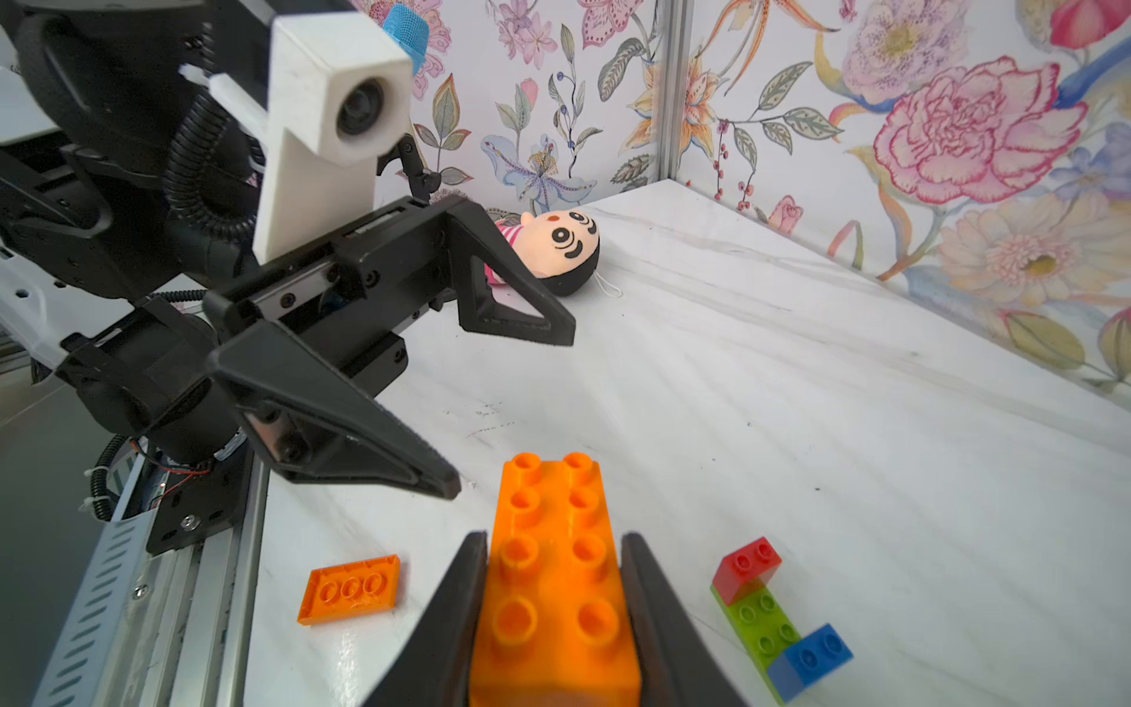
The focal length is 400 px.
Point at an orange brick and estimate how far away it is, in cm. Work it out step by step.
Pixel: (351, 590)
Opposite edges: (303, 599), (397, 581)
Size in the image = √((397 - 303)² + (599 - 581)²) = 96 px
Physical size ≈ 6.9 cm
Depth = focal length × physical size / size in the image = 400 × 6.9 / 96 = 28.8 cm
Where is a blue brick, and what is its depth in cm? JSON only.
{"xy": [819, 654], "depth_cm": 20.3}
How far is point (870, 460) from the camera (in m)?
0.329
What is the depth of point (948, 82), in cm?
40.4
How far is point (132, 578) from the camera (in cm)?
31.4
